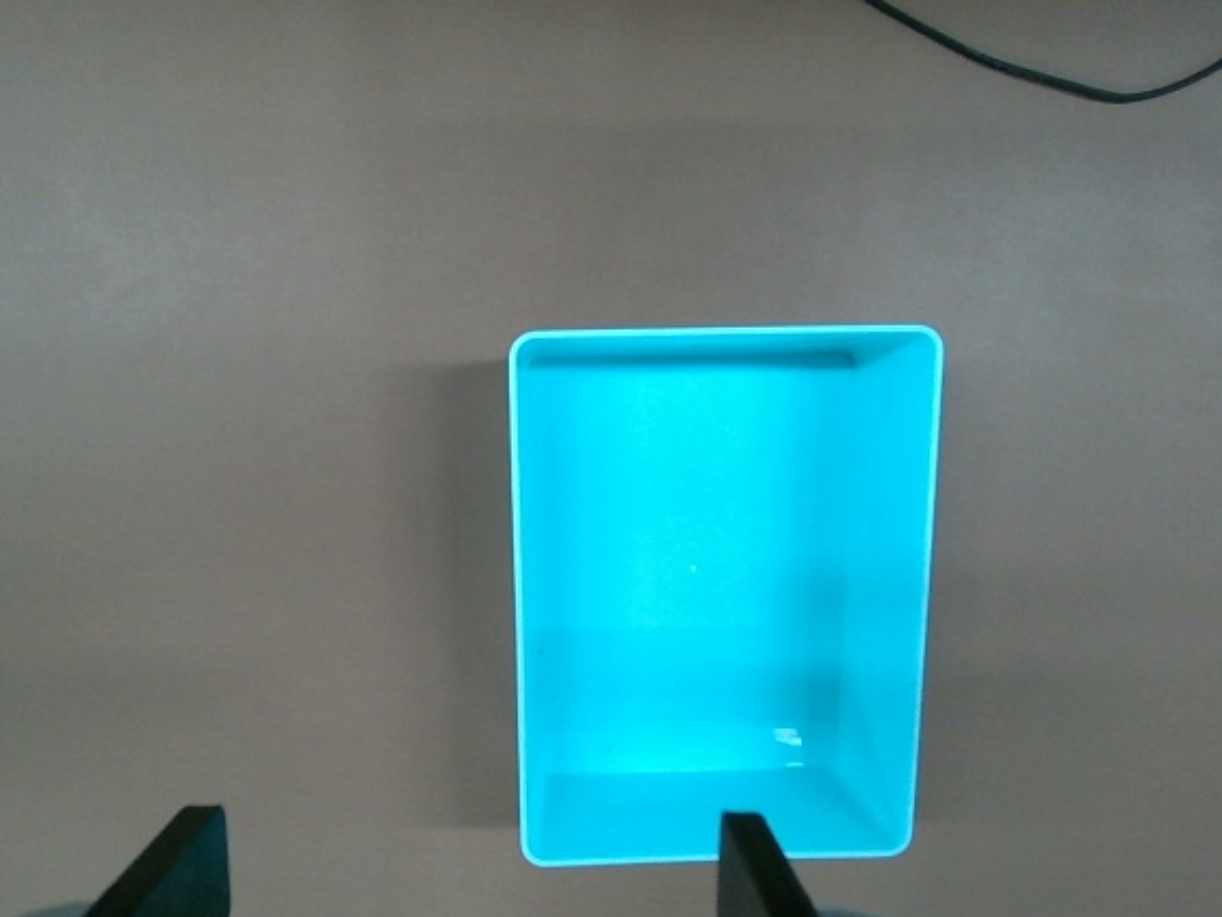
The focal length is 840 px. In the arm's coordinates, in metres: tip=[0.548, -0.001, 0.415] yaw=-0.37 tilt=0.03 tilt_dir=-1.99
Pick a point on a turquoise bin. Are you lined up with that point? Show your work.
Turquoise bin: pixel (726, 486)
Going straight down, the gripper lands at: (512, 551)
Offset right in the image ≈ 0.140 m
Offset up in the image ≈ 0.025 m
Image right, in the arm's axes = (cos(yaw), sin(yaw)) = (cos(-0.37), sin(-0.37)) = (0.932, -0.362)
Image up, in the arm's axes = (-sin(yaw), cos(yaw)) = (0.362, 0.932)
Move = offset right × image right + offset up × image up = 0.140 × (0.932, -0.362) + 0.025 × (0.362, 0.932) = (0.140, -0.027) m
New position = tip + move = (0.548, -0.001) + (0.140, -0.027) = (0.688, -0.028) m
Length of the move = √(0.140² + (-0.027)²) = 0.143 m
Lined up (within 0.02 m)? 0.143 ≥ 0.02, so no
